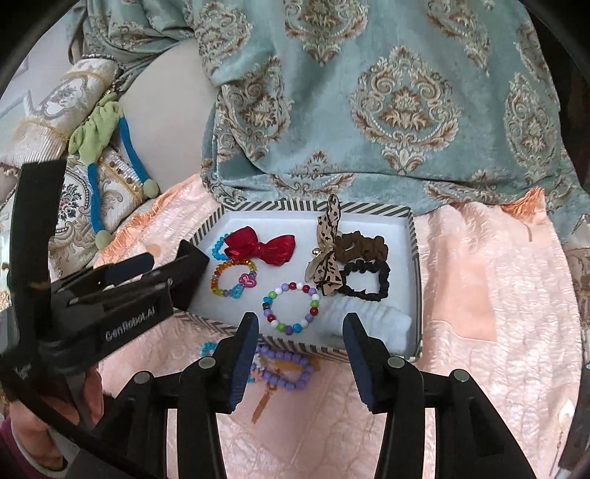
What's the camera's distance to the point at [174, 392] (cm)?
6.1 centimeters
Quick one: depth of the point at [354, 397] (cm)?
17.8 centimeters
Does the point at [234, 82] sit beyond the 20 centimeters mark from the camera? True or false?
true
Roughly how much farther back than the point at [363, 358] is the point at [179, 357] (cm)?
15.4 centimeters
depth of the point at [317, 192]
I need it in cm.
41.8 centimeters
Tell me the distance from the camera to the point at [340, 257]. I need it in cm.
27.8 centimeters
